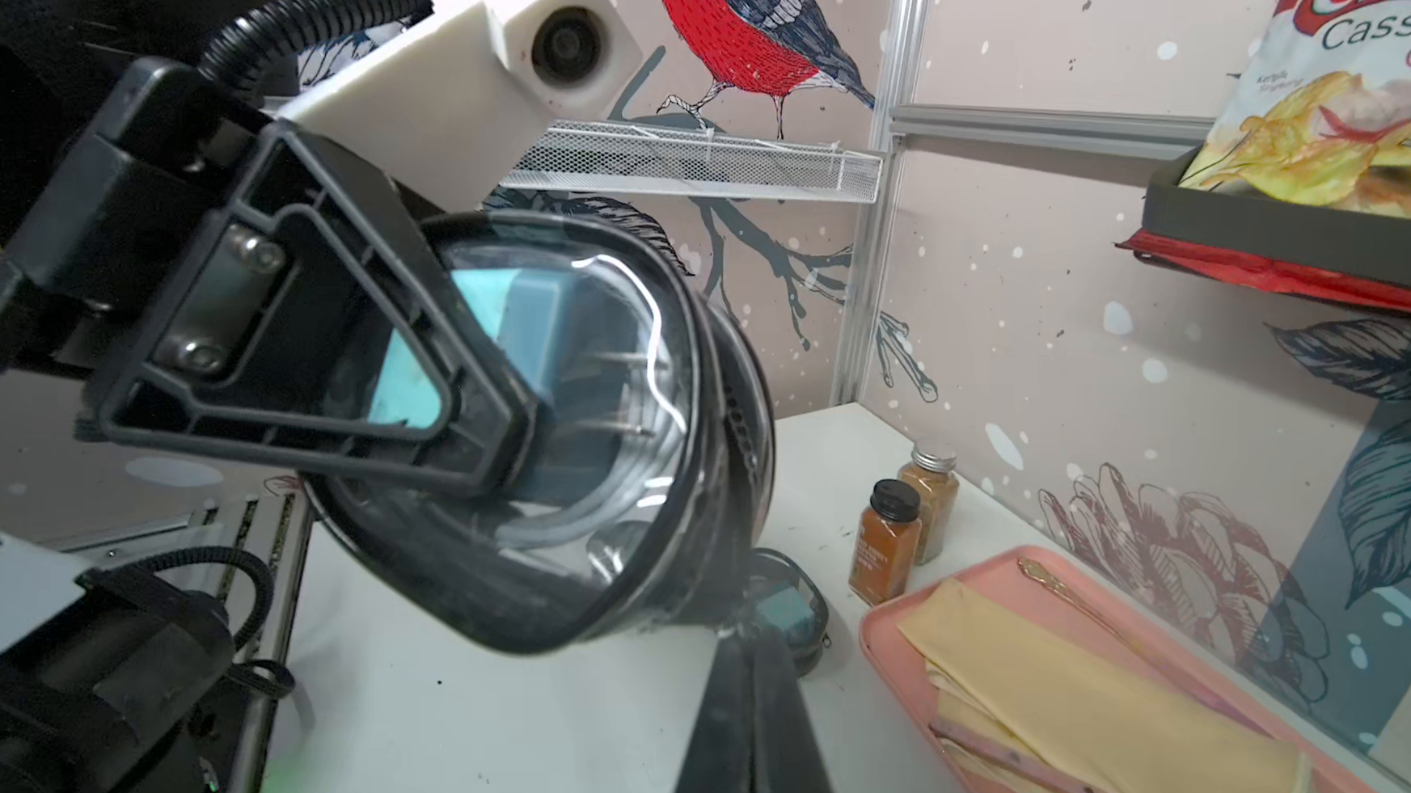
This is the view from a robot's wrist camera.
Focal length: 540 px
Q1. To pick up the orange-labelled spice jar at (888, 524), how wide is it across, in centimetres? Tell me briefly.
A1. In reality, the orange-labelled spice jar at (888, 524) is 5.3 centimetres wide.

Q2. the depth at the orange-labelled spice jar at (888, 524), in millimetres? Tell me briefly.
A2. The range from the camera to the orange-labelled spice jar at (888, 524) is 480 millimetres.

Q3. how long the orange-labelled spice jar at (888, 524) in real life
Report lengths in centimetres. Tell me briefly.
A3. Judging from the image, the orange-labelled spice jar at (888, 524) is about 11.1 centimetres long.

